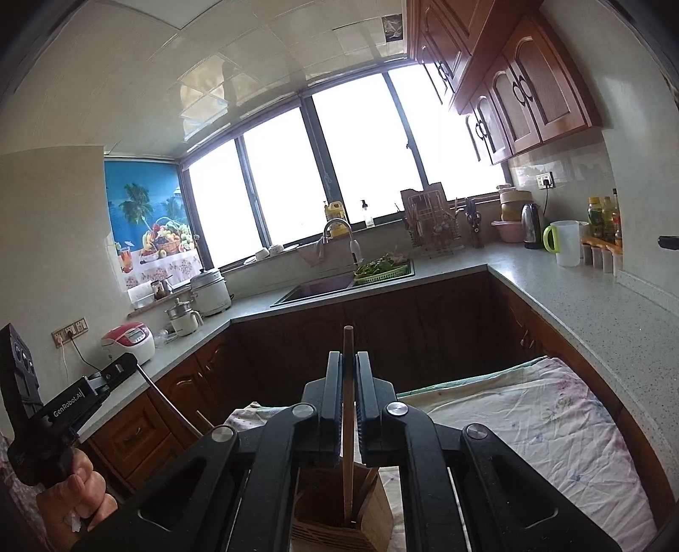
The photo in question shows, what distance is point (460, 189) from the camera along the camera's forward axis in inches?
65.00

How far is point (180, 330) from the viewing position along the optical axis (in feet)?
4.355

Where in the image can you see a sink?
[318, 287]

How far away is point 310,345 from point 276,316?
0.240m

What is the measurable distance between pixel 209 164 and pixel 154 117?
0.857 m

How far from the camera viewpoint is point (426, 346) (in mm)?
1244

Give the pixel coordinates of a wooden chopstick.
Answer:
[348, 429]

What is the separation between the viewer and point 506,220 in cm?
126.3

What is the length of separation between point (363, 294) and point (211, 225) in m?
1.738

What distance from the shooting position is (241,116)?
69.32 inches

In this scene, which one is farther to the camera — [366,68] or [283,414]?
[366,68]

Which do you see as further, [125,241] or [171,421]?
[125,241]

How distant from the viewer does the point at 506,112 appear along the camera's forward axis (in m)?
0.800

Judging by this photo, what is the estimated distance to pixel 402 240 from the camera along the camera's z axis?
5.325ft

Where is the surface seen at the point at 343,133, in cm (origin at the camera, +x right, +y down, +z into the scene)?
(-1.5, -118.6, 172.8)

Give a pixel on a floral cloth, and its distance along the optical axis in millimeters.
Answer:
(531, 421), 315 millimeters

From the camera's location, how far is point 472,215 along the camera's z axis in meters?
1.337

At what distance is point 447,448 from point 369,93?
2.186 meters

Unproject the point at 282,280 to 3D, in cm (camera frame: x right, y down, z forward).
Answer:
(-47.0, -7.3, 192.5)

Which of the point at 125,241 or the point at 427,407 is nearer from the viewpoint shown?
the point at 427,407
